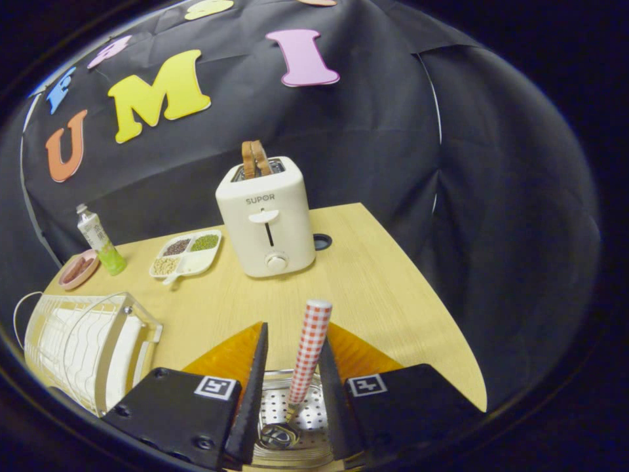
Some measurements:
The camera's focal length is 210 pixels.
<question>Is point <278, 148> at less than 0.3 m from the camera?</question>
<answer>No</answer>
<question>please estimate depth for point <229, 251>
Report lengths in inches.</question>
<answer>That's 16.1 in.</answer>
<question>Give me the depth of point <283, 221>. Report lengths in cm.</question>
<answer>Maybe 27.3 cm.</answer>
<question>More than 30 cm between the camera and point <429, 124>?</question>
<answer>Yes</answer>
